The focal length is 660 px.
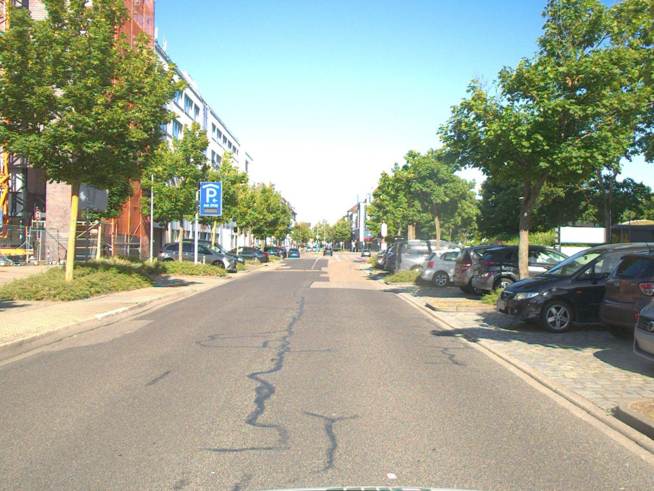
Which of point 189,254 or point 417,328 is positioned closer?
point 417,328

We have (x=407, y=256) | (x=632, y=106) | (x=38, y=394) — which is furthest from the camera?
(x=407, y=256)

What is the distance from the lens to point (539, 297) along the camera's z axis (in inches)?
482

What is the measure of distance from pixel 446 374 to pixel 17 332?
22.3 ft

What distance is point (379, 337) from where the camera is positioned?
11180 millimetres

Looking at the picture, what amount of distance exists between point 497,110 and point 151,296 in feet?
33.9

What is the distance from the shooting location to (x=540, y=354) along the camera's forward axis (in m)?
9.45

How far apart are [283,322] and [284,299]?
581 cm

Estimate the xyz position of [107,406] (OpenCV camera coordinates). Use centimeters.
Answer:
(-207, 144, 629)

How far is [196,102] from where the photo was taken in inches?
3076

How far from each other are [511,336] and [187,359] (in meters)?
5.74

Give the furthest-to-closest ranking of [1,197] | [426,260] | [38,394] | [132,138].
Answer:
[1,197] → [426,260] → [132,138] → [38,394]

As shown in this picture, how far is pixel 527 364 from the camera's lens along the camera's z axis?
874 cm

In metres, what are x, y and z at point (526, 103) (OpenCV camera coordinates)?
(4.95, -3.35, 16.24)

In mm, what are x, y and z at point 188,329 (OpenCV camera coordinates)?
(-2521, 1455, 12089)

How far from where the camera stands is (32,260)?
3917 centimetres

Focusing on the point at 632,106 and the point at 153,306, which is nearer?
the point at 632,106

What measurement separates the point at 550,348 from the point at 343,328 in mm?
3852

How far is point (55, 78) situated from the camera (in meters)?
17.7

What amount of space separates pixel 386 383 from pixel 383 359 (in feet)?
5.29

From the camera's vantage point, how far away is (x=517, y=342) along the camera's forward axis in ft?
35.7

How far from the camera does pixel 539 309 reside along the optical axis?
40.0 ft

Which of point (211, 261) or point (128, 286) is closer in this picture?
point (128, 286)
